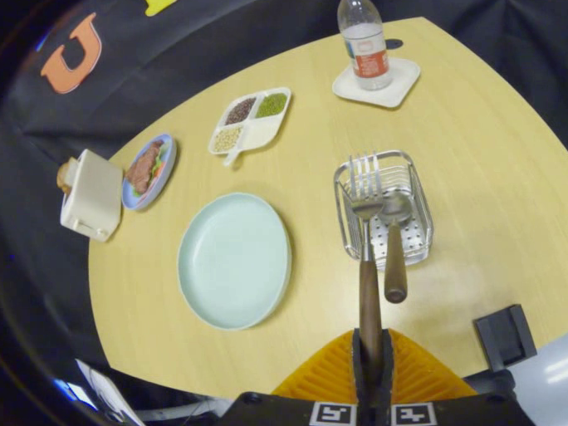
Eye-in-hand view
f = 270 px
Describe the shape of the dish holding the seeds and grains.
It is a roughly square dish with rounded corners, divided into four compartments, with a small tab sticking out at one corner.
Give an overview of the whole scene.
A gripper with orange fingers holds a fork with a dark handle over a light wooden table. On the table are a pale green plate, a metal wire basket with a spoon over it, a divided dish of seeds and grains, a bowl of food, a white toaster-like object and a bottle on a white tray. Dark fabric surrounds much of the table, with colourful letter-like shapes on it at the upper left.
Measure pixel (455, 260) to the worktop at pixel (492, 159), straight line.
About 16.4 cm apart.
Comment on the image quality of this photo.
The photo is brightly lit but rather soft and low in detail, with wide-angle distortion and dark corners on the left.
